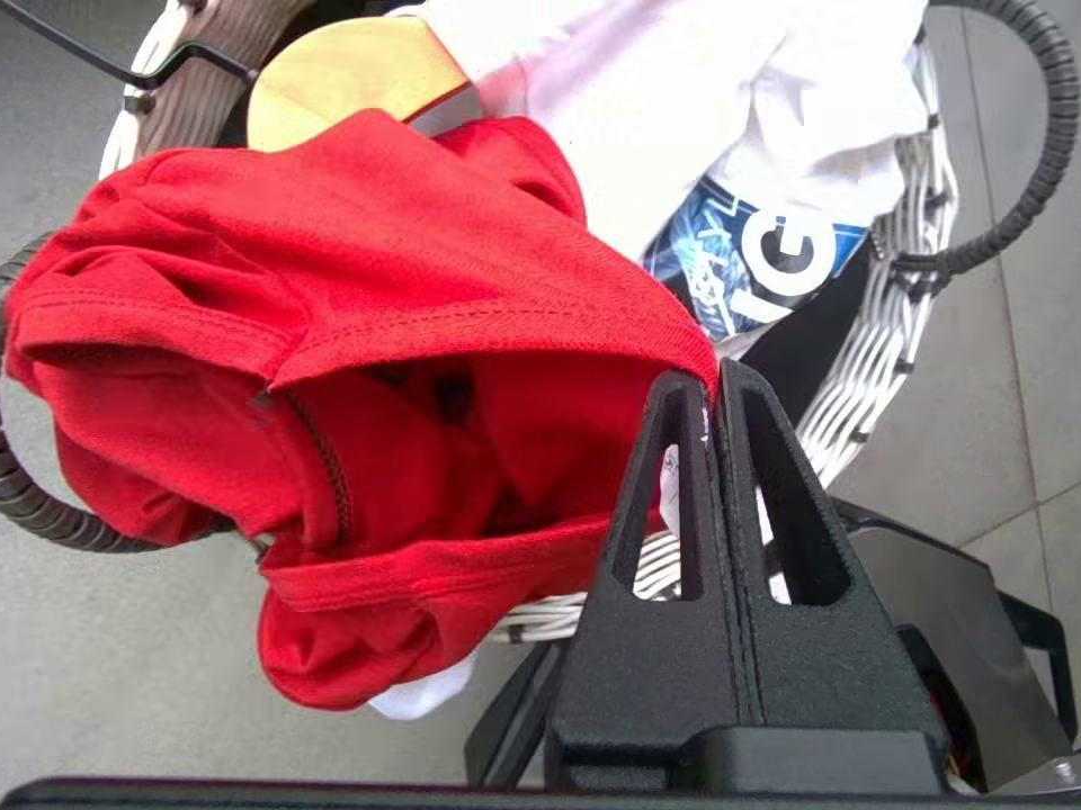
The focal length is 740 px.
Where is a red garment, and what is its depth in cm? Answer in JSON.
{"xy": [339, 344], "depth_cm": 17.1}
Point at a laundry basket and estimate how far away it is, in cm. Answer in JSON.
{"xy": [184, 97], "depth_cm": 28.2}
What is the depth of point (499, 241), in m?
0.184
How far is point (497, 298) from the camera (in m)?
0.170
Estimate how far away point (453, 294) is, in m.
0.176
